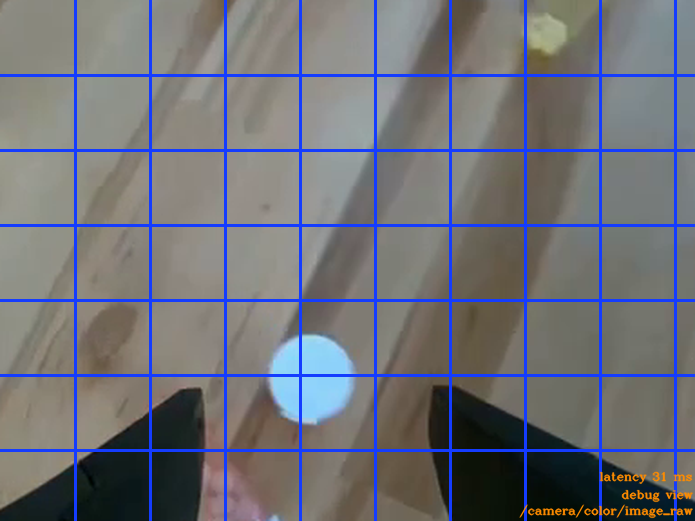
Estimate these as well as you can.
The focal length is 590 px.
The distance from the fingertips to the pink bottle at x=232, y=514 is one hundred thirty-eight millimetres.
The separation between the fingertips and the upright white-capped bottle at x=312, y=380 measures seventy-one millimetres.
